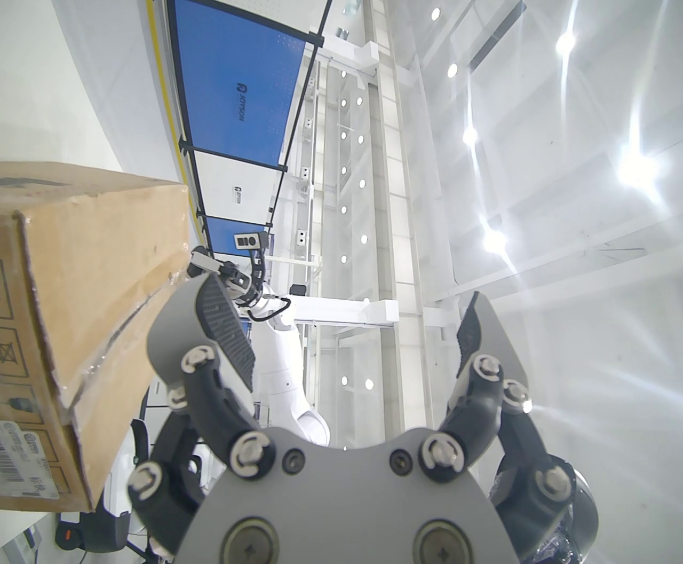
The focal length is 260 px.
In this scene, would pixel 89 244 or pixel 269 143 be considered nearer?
pixel 89 244

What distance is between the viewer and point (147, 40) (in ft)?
5.171

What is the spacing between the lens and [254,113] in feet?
7.957

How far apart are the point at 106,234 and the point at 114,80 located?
6.761ft

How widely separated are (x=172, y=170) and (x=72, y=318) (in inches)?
128.44

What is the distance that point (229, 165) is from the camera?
3.050 m

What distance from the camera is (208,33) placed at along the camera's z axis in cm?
177.1

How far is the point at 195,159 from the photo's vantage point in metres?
2.967

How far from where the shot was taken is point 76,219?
137mm

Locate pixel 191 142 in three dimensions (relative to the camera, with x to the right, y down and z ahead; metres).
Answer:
(-1.745, -1.545, 2.727)

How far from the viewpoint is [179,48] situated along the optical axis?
6.074ft

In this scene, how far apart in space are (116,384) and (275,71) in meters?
2.657

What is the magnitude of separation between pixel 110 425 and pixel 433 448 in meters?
0.270

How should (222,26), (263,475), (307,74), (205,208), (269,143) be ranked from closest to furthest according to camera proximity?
(263,475) → (222,26) → (307,74) → (269,143) → (205,208)

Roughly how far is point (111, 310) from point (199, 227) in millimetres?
4769

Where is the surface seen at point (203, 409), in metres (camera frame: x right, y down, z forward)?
(-0.040, 0.035, 0.069)

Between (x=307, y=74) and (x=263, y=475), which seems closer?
(x=263, y=475)

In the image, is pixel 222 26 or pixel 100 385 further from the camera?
pixel 222 26

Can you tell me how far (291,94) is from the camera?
2.258 metres

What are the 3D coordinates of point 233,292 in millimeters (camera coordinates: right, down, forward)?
(-220, 21, 486)

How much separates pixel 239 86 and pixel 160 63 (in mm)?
604

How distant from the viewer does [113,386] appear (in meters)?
0.202

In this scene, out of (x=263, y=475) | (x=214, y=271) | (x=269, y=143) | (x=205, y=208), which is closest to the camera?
(x=263, y=475)
